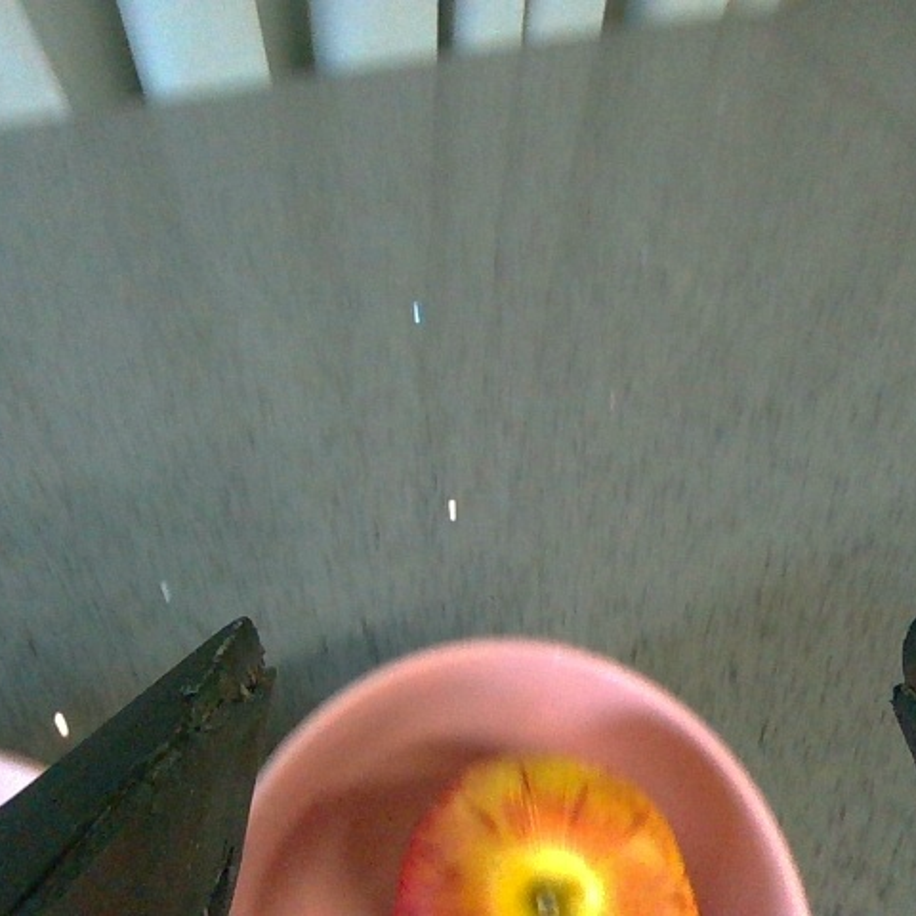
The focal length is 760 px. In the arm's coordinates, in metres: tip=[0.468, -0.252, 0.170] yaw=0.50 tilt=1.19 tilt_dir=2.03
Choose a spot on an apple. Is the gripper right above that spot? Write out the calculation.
Apple: at (533, 834)
Spot straight below the gripper: (498, 795)
Offset right in the picture: about 0.007 m
Offset up in the picture: about -0.007 m
Picture right, in the arm's axes = (cos(yaw), sin(yaw)) = (cos(0.50), sin(0.50)) = (0.878, 0.479)
Picture up, in the arm's axes = (-sin(yaw), cos(yaw)) = (-0.479, 0.878)
Move = offset right * picture right + offset up * picture up = 0.007 * (0.878, 0.479) + (-0.007) * (-0.479, 0.878) = (0.009, -0.003) m
New position = tip + move = (0.468, -0.252) + (0.009, -0.003) = (0.477, -0.255) m
Distance to move = sqrt(0.009^2 + (-0.003)^2) = 0.009 m
Lined up (within 0.02 m)? 0.009 < 0.02, so yes
